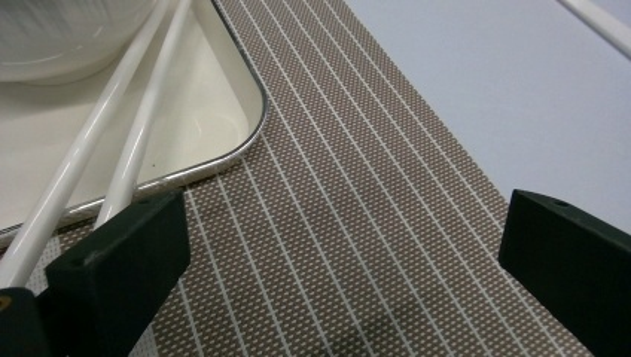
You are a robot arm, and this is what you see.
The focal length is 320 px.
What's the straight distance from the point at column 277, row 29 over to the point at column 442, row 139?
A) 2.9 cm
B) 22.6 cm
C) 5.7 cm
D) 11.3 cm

D)

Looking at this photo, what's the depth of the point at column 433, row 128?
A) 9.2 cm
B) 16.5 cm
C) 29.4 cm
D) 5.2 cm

B)

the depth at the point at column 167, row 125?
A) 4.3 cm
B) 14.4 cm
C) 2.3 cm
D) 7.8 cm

B)

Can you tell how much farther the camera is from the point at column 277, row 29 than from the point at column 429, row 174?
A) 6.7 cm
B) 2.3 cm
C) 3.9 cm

C)

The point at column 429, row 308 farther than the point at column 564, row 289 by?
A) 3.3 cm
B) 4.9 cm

B)

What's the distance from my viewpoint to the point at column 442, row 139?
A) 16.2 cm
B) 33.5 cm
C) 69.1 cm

A)

